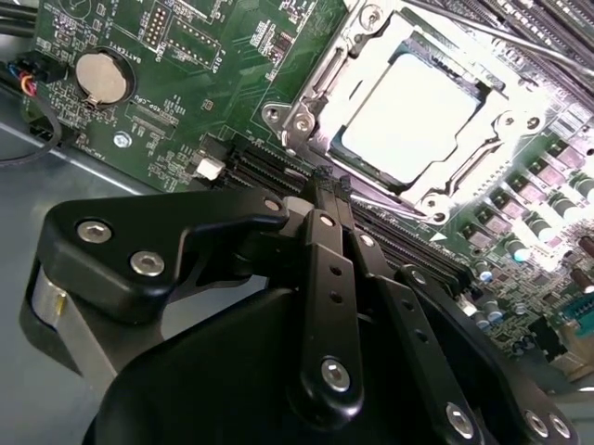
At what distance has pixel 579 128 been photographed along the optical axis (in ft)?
0.502

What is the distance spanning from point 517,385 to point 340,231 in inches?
2.39

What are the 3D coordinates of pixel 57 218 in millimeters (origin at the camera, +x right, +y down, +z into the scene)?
(-46, 0, 71)

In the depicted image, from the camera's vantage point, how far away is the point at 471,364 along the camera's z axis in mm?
92

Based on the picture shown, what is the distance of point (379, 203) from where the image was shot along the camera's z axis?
0.176m

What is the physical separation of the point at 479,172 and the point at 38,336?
0.169 metres

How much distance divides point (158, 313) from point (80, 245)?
0.019 meters

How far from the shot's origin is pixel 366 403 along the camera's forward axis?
0.068 meters

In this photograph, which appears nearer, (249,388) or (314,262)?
(249,388)

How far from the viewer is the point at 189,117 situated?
15.9cm

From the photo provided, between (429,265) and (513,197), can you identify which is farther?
(429,265)

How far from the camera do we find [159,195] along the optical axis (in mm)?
92

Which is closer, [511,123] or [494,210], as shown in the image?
[511,123]

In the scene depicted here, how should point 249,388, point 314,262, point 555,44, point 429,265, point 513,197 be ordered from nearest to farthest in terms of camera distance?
1. point 249,388
2. point 314,262
3. point 555,44
4. point 513,197
5. point 429,265

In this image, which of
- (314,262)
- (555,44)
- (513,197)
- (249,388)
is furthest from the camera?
(513,197)

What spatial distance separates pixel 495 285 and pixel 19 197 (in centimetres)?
22.9

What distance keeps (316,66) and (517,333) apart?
7.77 inches

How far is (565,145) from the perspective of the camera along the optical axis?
0.152 meters

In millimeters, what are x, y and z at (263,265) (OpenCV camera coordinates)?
(-10, 13, 109)

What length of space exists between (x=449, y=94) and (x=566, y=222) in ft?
0.313

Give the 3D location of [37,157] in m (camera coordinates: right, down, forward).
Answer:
(-0.102, -0.025, 0.145)

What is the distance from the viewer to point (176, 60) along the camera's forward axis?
0.481 feet

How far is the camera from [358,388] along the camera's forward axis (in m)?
0.063
